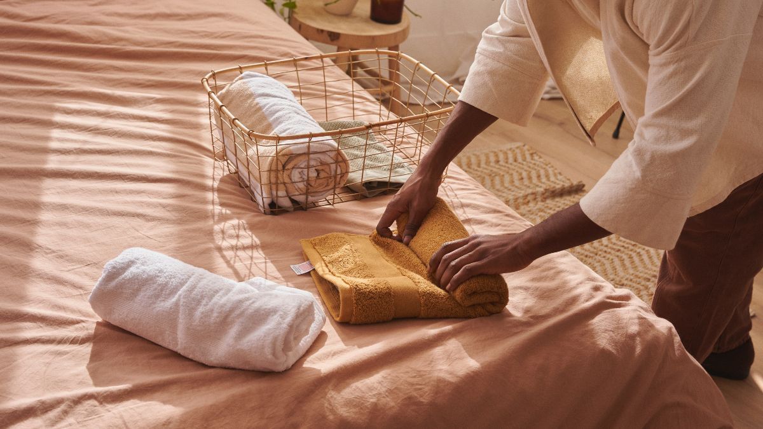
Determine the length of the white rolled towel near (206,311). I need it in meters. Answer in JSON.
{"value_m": 0.33}
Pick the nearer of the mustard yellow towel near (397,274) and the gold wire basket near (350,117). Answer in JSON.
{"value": "mustard yellow towel"}
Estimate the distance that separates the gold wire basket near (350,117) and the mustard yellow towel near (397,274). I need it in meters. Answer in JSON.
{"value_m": 0.62}
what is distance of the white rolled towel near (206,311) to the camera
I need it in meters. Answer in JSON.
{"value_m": 1.52}
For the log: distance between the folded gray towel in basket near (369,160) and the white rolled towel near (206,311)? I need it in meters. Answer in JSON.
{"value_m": 0.60}
